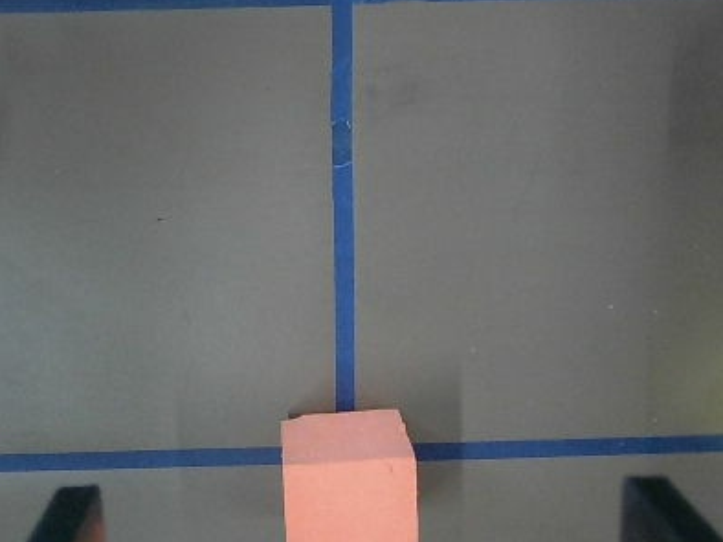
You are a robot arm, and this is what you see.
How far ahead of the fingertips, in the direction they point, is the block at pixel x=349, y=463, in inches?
8.6 inches
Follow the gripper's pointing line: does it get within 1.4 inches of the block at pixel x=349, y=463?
nope
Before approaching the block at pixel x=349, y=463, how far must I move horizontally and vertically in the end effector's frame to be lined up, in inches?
right by 0.5 inches, down by 3.4 inches
